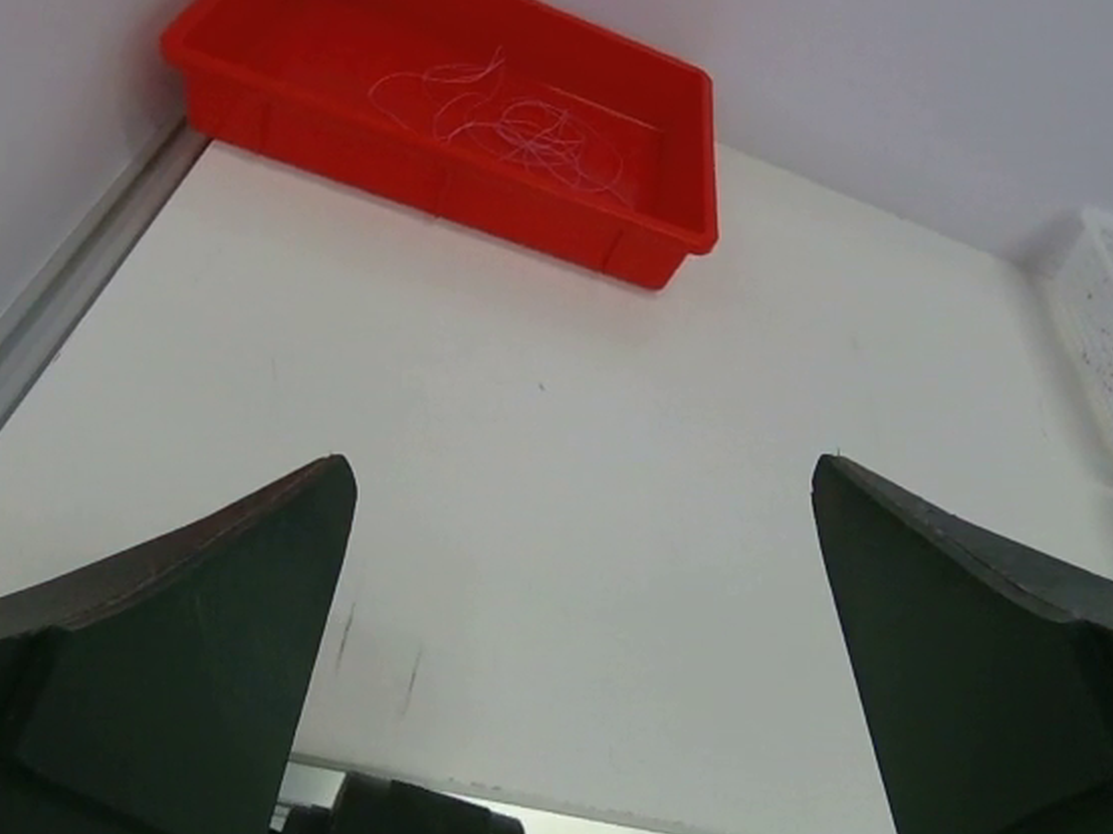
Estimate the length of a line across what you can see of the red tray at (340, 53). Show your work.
Real size ≈ 42.8 cm
Opposite edges: (199, 0), (713, 187)
Size in pixels = √((713 - 199)² + (187 - 0)²) = 547 px
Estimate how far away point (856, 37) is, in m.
0.799
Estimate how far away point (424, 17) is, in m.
0.790
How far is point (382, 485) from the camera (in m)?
0.486
